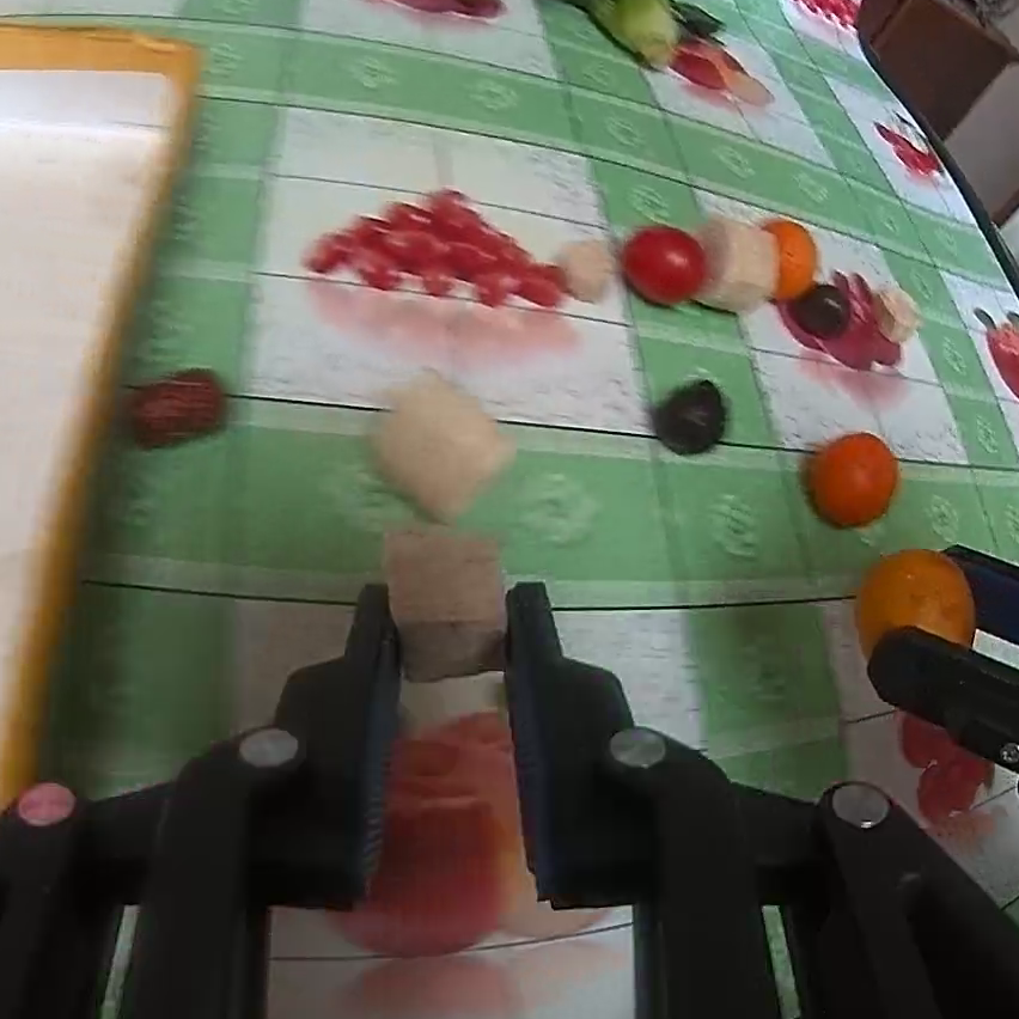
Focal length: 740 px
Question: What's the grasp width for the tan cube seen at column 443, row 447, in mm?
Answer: Looks like 32 mm.

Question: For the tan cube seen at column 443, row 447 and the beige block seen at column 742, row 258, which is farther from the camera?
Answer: That's the beige block.

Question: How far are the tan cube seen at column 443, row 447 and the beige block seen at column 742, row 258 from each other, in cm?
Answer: About 15.0 cm, straight-line.

